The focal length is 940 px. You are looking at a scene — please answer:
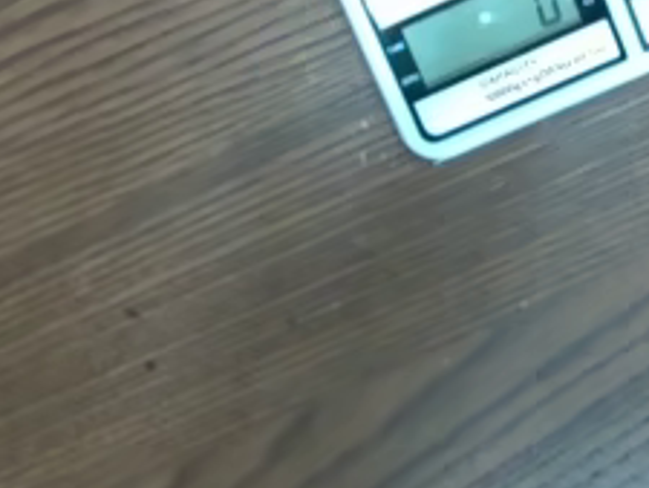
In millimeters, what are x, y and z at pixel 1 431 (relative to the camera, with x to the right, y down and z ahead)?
(-111, 65, 346)

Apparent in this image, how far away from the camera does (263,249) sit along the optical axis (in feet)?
1.054

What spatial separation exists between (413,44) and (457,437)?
13.3 cm

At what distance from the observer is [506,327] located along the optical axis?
12.28 inches

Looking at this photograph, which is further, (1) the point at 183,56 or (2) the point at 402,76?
(1) the point at 183,56

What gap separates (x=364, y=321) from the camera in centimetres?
31.9

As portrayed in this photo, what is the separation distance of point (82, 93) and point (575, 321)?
0.594 feet

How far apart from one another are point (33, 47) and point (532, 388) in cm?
20.2

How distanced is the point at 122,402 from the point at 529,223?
15.3cm

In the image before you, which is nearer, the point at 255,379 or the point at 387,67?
the point at 387,67

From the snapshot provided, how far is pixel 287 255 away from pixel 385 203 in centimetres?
3.8

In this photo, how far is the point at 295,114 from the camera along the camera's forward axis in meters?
0.313

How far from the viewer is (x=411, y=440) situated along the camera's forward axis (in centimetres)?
32.3

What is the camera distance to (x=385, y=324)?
0.318 m

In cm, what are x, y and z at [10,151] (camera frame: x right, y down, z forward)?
(-10.4, -3.1, 33.0)

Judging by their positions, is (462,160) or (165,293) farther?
(165,293)

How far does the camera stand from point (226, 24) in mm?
312

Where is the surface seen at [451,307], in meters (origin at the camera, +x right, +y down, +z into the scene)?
(0.043, 0.021, 0.314)

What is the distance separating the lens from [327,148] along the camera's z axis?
0.313 metres

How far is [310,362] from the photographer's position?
0.325 metres

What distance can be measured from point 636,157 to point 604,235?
2.8 cm
